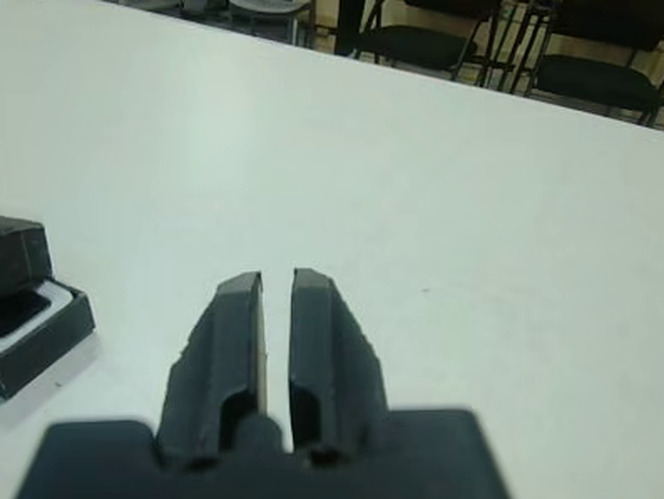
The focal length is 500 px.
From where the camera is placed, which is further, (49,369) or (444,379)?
(444,379)

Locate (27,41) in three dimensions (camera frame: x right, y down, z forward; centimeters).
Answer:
(-33.5, -23.0, 53.8)

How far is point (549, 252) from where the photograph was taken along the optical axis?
30.6 centimetres

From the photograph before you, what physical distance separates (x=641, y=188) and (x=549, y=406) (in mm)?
252

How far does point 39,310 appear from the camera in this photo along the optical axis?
0.186m

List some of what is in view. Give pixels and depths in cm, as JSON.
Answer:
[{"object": "box", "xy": [35, 342], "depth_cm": 17.8}]

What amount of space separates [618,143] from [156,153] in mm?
386

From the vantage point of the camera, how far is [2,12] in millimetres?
631

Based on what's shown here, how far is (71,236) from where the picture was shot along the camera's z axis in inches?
10.19

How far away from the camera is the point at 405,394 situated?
0.202m

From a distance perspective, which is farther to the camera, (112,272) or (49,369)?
(112,272)

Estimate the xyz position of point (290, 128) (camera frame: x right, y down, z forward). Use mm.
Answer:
(-35, -99, 418)

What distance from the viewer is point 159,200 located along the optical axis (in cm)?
30.1

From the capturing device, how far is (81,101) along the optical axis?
41.8 cm

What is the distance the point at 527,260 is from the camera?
296mm

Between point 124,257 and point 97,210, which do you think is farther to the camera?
point 97,210

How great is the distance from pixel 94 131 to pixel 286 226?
0.189 m

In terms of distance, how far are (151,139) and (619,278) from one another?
31.9cm
